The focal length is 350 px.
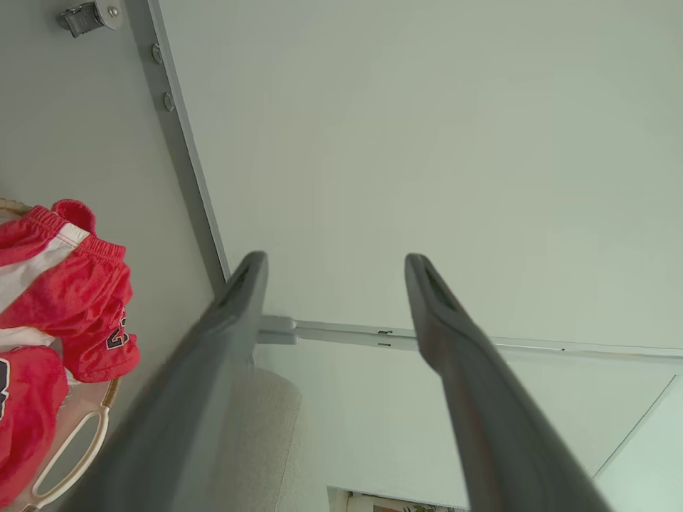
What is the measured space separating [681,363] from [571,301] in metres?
0.34

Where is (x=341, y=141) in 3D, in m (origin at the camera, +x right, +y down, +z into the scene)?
(0.000, -0.221, 0.658)

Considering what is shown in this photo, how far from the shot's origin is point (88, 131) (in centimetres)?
53.1

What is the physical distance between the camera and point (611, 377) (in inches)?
35.58

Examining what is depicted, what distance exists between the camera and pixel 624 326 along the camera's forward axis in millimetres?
817

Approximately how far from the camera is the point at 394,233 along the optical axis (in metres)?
0.76

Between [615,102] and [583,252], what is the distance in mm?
294

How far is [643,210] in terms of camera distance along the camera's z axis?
0.64 metres

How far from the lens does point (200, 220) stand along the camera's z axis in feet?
2.88

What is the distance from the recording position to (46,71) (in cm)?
45.0

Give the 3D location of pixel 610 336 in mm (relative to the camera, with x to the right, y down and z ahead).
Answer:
(641, 190, 841)

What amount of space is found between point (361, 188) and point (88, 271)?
0.51 meters

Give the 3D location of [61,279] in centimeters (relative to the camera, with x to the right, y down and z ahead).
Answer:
(-26.6, 2.2, 31.2)

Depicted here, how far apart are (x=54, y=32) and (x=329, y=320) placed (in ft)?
2.64

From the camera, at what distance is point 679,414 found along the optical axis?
0.94 metres

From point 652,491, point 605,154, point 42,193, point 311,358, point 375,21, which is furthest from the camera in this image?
point 652,491

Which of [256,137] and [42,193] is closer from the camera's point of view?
[42,193]

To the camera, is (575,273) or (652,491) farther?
(652,491)

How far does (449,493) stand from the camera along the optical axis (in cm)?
146.0

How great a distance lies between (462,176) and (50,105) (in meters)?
0.69

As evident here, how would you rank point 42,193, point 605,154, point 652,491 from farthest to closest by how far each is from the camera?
point 652,491 → point 605,154 → point 42,193

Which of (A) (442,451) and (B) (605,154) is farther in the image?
(A) (442,451)

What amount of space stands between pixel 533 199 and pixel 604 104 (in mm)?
187
